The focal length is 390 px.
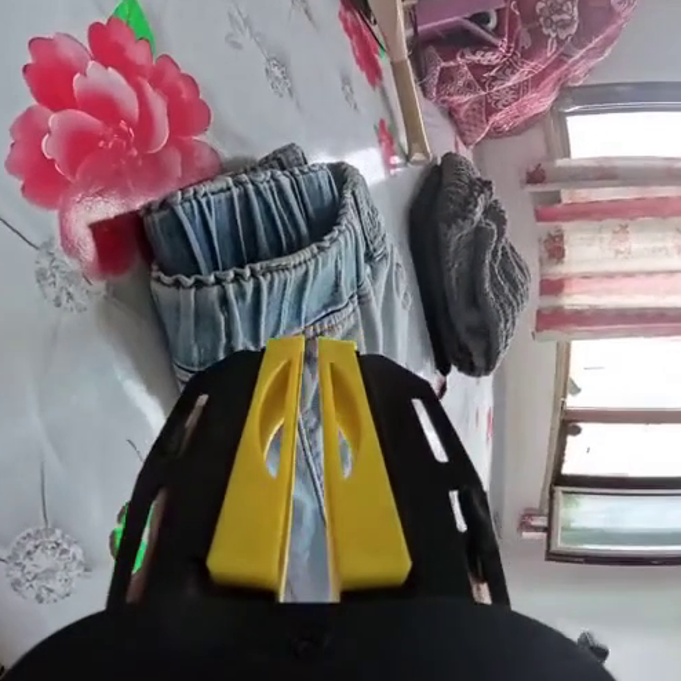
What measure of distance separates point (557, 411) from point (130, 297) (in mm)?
2410

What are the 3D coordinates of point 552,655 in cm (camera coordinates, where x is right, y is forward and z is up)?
(3.4, 4.3, -4.9)

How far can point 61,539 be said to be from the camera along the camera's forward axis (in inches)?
4.65

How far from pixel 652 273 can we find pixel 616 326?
319 mm

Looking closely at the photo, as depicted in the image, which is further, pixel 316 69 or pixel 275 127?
pixel 316 69

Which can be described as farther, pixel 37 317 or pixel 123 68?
pixel 123 68

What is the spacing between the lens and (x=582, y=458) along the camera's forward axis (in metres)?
2.414

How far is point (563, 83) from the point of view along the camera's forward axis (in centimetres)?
104.8

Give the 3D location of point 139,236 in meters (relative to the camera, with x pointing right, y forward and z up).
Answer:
(-0.094, 0.164, 0.049)

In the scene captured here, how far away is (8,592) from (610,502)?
10.811 feet

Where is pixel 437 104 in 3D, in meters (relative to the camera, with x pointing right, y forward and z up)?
(0.265, 0.907, 0.625)

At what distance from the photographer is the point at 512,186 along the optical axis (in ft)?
5.514

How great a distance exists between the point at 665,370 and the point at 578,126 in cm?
154.8

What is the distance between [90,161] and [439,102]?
963 millimetres

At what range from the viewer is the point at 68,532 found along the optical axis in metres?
0.121

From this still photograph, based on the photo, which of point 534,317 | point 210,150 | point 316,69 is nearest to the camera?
point 210,150

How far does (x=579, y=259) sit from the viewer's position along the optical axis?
1673 millimetres

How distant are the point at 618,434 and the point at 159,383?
2.939 meters

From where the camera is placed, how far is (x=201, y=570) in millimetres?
59

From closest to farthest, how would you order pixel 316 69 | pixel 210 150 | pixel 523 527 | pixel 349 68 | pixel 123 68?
1. pixel 123 68
2. pixel 210 150
3. pixel 316 69
4. pixel 349 68
5. pixel 523 527

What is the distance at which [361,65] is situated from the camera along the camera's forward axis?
42.7 cm

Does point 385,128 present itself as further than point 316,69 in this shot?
Yes

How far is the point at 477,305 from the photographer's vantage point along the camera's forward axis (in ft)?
2.082
